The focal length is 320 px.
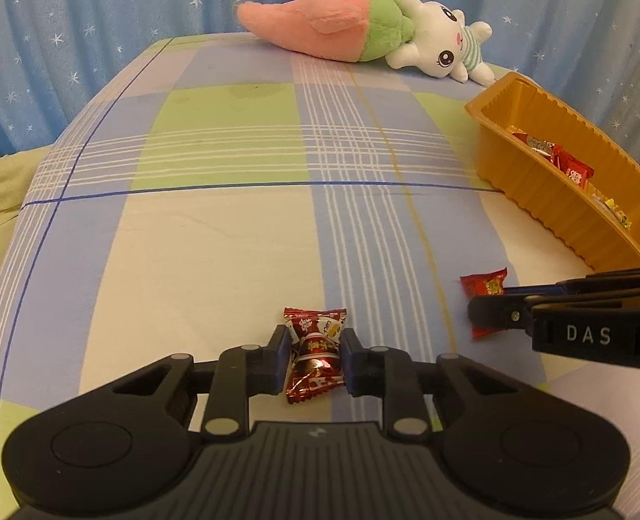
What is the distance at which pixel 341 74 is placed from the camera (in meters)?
0.363

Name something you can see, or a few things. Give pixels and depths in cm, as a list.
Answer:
- red candy (484,283): 18.8 cm
- pink-and-white plush toy (368,26): 31.2 cm

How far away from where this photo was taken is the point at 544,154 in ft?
0.848

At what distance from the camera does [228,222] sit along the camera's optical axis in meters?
0.214

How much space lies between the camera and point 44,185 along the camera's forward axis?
22.0cm

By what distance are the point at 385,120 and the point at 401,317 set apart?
0.701 feet

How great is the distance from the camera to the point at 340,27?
1.024 ft

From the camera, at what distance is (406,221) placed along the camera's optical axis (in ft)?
0.755

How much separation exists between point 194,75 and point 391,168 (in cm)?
28.3

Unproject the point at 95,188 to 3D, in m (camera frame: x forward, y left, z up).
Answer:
(0.222, 0.191, 0.061)

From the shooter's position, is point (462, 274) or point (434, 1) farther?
point (434, 1)

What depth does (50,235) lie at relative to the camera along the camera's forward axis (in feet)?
0.628

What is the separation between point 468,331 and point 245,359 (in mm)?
148

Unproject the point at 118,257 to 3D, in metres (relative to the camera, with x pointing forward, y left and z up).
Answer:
(0.189, 0.138, 0.002)

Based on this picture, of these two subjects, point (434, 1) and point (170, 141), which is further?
point (434, 1)

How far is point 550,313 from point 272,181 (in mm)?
204

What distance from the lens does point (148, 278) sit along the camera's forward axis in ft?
0.603

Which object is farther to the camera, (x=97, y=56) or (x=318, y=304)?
(x=97, y=56)
